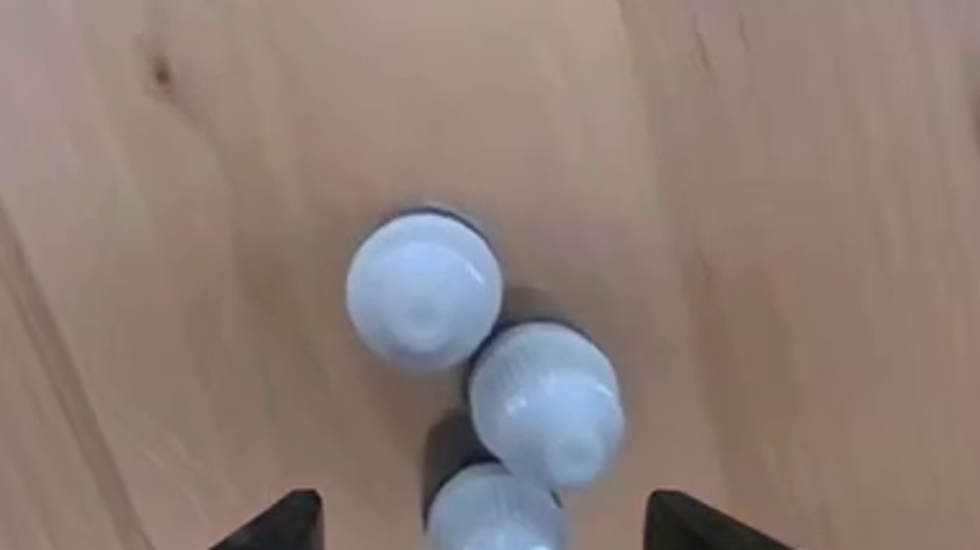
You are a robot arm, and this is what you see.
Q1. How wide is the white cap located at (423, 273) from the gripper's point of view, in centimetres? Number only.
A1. 1.7

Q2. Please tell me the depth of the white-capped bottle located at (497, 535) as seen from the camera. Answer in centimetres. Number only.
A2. 10.4

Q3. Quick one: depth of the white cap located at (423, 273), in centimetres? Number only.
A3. 9.0

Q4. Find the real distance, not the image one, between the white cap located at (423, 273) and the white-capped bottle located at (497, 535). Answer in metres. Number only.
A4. 0.035

